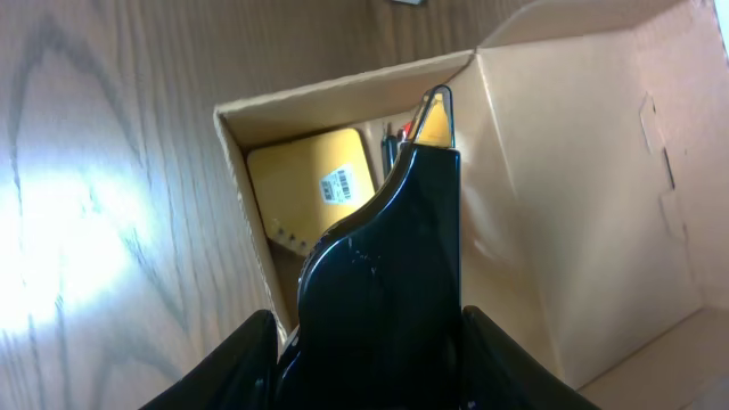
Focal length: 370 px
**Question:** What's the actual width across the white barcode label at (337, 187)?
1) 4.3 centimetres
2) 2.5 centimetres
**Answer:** 2

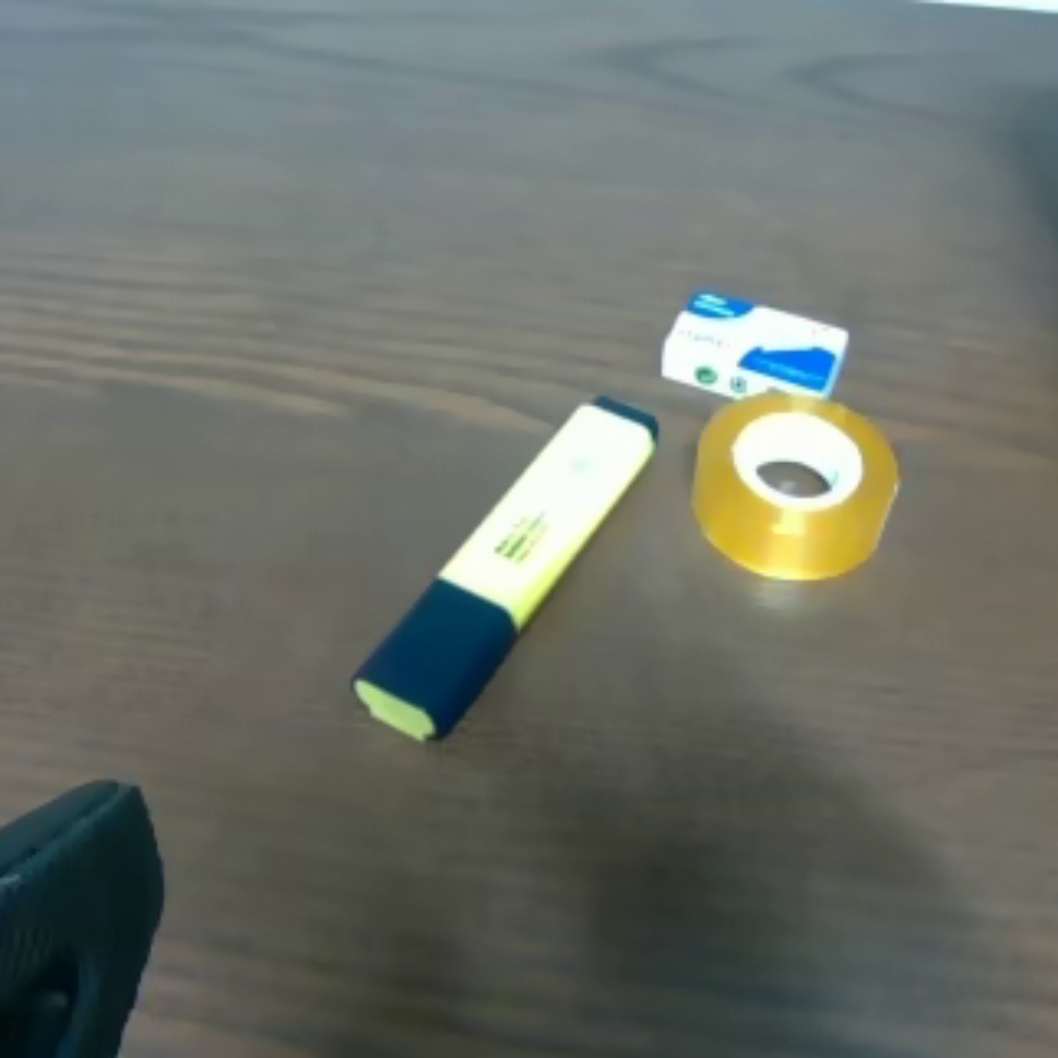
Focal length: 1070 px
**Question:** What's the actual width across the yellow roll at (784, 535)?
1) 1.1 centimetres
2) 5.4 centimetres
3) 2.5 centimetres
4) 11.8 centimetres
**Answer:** 2

